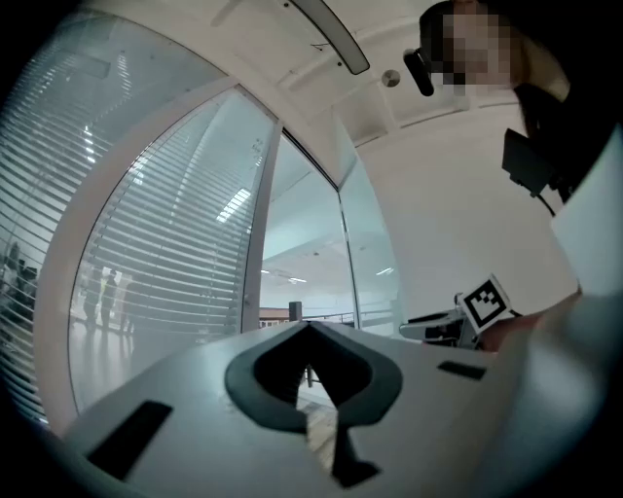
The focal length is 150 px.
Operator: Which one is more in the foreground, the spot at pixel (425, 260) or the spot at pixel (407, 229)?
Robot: The spot at pixel (425, 260).
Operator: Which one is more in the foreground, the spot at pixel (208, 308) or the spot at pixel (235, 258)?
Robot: The spot at pixel (208, 308).
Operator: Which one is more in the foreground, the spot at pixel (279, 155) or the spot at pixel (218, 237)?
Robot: The spot at pixel (218, 237).
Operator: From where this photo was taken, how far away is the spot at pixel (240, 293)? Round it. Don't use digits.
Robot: Thirty-eight centimetres.
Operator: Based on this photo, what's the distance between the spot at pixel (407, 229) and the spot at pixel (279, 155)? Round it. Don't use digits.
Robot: Two hundred forty-two centimetres.
